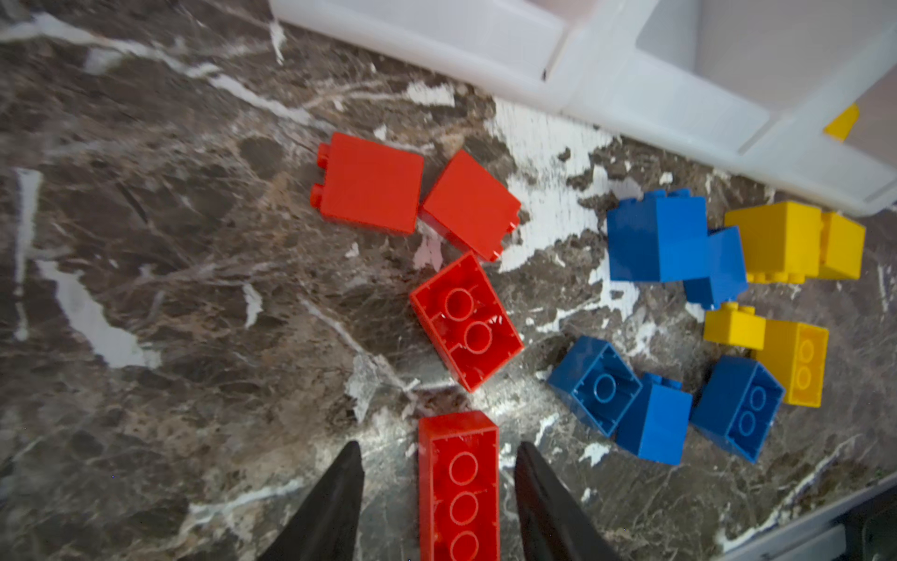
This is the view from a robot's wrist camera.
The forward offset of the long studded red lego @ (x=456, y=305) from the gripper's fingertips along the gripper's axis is 5.7 centimeters.
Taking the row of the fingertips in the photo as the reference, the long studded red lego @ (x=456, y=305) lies above it.
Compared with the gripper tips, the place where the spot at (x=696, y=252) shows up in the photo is higher.
